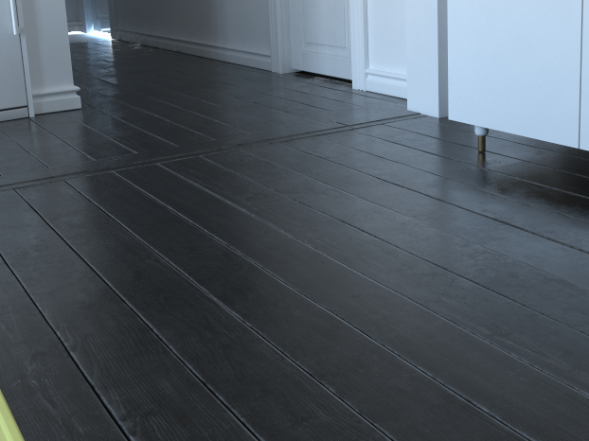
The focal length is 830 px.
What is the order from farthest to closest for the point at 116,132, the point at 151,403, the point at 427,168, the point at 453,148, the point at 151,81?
the point at 151,81 → the point at 116,132 → the point at 453,148 → the point at 427,168 → the point at 151,403

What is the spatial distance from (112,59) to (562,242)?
15.9 feet

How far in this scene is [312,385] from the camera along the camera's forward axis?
4.97 ft

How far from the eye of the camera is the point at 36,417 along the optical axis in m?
1.46

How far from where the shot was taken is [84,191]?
2.79 m

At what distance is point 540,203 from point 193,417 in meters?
1.39

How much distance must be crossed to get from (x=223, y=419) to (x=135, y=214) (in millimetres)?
1206

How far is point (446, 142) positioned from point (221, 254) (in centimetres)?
136

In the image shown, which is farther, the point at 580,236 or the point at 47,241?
the point at 47,241

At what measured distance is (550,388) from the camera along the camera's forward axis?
4.83ft

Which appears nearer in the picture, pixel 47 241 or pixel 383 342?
pixel 383 342

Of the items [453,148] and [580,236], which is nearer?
[580,236]

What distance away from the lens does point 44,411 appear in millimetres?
1476

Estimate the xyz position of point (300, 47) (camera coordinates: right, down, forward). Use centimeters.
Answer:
(4, -106, 504)

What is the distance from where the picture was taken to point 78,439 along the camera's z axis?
1.39 metres

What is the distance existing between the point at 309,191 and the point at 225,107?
1592mm

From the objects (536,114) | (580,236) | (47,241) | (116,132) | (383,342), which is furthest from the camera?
(116,132)

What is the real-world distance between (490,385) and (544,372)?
0.11 metres

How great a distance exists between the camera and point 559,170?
276 centimetres

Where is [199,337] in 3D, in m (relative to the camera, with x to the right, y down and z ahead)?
(-0.19, 0.23, 1.72)

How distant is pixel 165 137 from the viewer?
139 inches

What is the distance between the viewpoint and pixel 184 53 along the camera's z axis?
644cm

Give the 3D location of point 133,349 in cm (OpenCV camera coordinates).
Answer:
(-32, 25, 168)
